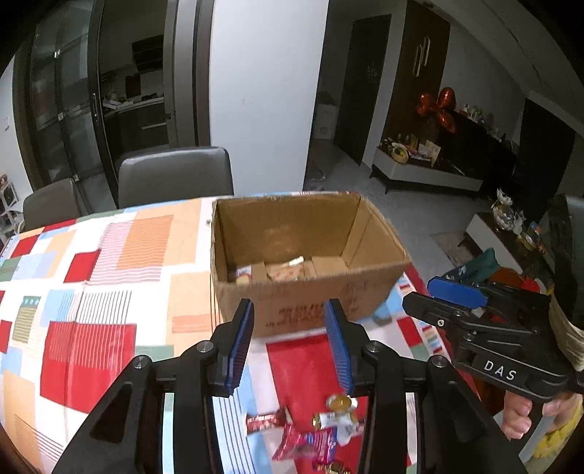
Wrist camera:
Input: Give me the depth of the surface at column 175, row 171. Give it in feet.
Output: 1.9 feet.
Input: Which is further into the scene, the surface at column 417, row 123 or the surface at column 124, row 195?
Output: The surface at column 417, row 123.
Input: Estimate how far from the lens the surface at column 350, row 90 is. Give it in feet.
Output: 8.2 feet.
